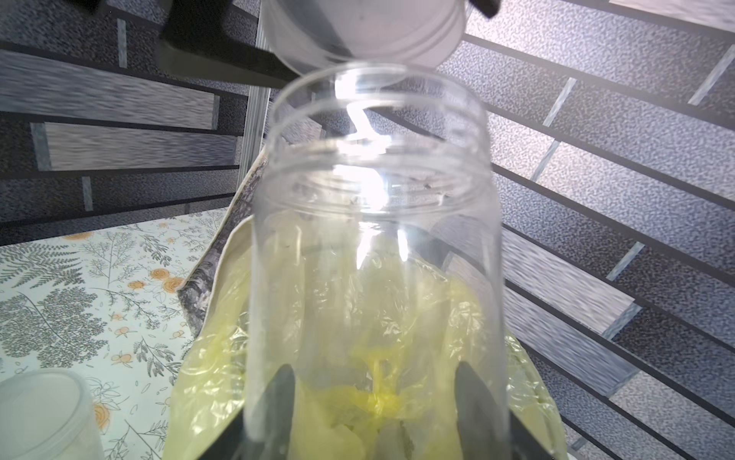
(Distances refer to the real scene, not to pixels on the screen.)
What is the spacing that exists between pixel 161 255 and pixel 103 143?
22.6 centimetres

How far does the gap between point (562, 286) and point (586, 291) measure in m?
0.037

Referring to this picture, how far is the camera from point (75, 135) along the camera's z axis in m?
0.461

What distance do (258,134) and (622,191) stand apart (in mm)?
818

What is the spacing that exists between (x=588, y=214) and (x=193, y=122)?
84.6 cm

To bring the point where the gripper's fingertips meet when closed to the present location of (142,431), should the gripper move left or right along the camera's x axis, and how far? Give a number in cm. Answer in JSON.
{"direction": "left", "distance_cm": 26.7}

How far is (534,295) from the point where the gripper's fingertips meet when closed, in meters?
0.533

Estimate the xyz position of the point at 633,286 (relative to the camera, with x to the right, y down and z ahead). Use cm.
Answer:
(44.9, 8.7, 43.8)

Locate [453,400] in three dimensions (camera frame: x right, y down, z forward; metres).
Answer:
(0.049, 0.094, 0.154)

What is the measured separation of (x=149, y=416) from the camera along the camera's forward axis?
1.024ft

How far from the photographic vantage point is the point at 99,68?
1.459 feet

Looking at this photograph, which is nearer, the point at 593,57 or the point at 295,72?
the point at 295,72

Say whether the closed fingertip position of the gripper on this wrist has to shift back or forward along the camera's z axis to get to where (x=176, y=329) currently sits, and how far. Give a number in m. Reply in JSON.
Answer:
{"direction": "forward", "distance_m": 0.313}

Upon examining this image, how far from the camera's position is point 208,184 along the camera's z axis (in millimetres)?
712

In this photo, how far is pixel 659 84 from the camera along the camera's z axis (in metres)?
0.377

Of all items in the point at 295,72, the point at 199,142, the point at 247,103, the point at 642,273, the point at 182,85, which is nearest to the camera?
the point at 295,72

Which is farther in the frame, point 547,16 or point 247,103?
point 247,103

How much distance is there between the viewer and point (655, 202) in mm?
405

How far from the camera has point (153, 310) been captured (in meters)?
0.420

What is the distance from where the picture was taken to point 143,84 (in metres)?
0.503

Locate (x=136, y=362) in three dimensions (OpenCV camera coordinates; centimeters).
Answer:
(-32.3, 16.7, 35.2)

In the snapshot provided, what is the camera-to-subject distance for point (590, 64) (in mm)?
405

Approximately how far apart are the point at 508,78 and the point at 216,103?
2.142 ft

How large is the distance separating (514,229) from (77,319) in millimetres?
727

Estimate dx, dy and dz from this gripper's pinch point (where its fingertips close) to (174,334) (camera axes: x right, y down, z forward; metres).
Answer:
(-0.309, 0.098, 0.306)

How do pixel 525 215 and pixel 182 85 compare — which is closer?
pixel 525 215

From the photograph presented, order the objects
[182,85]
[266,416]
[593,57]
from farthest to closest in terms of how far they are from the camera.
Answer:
[182,85], [593,57], [266,416]
